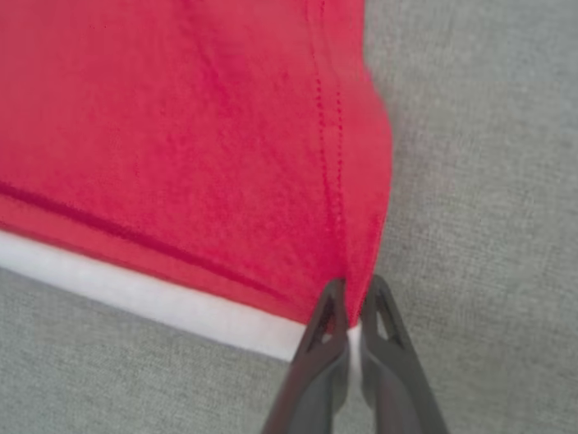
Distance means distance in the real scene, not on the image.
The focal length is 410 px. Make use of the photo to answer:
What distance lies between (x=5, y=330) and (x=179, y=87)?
0.119 meters

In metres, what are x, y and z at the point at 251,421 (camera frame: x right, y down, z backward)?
(-0.014, 0.073, -0.142)

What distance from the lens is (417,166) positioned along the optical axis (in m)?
0.125

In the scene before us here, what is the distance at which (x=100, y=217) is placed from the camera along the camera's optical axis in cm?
15.2

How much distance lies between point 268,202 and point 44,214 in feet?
0.268

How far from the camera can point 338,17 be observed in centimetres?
13.3

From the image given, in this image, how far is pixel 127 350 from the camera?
0.155 m

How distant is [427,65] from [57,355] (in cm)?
17.1

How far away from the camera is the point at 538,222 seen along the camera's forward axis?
0.377ft

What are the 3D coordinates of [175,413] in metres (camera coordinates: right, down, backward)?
(-0.042, 0.073, -0.151)

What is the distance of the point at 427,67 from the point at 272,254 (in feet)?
0.251

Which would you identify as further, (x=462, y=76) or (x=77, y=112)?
(x=77, y=112)

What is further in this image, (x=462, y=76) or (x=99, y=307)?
(x=99, y=307)

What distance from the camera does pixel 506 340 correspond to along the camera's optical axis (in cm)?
11.8

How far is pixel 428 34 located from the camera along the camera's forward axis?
4.95 inches

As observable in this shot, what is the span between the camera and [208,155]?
142mm

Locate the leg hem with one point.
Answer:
[350, 311]
